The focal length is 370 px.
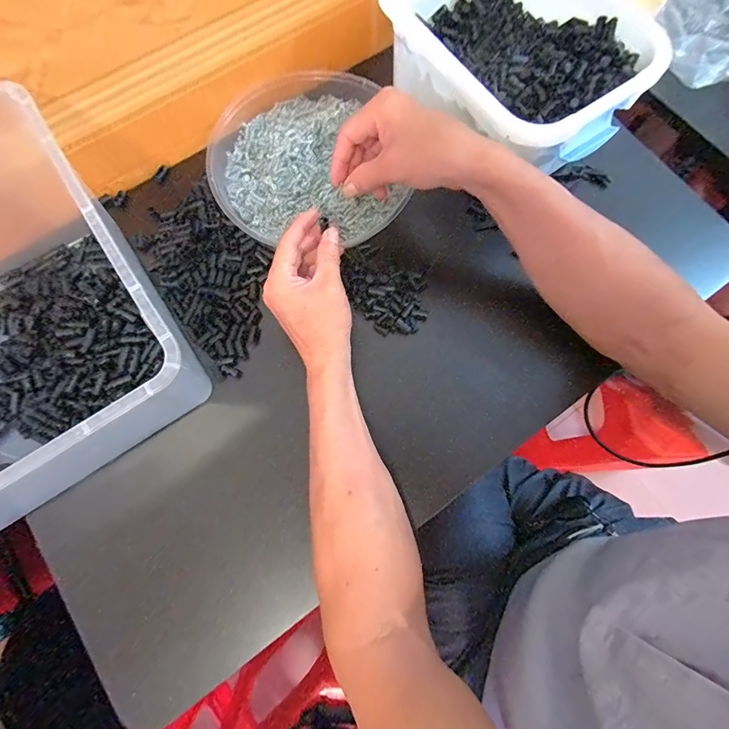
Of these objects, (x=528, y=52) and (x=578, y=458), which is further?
(x=578, y=458)

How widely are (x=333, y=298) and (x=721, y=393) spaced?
1.038 feet

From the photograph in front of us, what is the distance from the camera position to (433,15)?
16.48 inches

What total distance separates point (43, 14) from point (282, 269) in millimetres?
265

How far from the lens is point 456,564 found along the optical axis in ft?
1.529

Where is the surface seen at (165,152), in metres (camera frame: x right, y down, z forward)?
(-0.238, -0.254, 0.438)

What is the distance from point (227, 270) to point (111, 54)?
20.5cm

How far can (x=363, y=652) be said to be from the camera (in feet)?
0.836

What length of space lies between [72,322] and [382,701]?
421 millimetres

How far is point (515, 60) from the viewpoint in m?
0.377

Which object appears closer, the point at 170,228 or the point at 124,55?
the point at 124,55

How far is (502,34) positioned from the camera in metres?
0.410

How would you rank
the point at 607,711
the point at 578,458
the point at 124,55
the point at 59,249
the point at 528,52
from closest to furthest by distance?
the point at 607,711 → the point at 124,55 → the point at 528,52 → the point at 59,249 → the point at 578,458

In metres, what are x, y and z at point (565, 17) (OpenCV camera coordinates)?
(0.215, -0.371, 0.390)

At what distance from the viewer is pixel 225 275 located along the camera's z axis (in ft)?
1.321

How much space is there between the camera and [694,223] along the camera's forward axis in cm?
43.9

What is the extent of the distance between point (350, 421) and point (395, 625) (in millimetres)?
155

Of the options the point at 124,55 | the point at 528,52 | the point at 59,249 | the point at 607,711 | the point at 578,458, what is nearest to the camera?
the point at 607,711

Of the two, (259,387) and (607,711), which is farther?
(259,387)

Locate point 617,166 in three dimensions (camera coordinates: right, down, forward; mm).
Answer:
(302, -236, 436)

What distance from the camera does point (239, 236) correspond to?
41.4cm

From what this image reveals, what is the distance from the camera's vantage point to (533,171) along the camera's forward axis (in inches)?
11.82

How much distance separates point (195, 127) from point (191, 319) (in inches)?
9.61
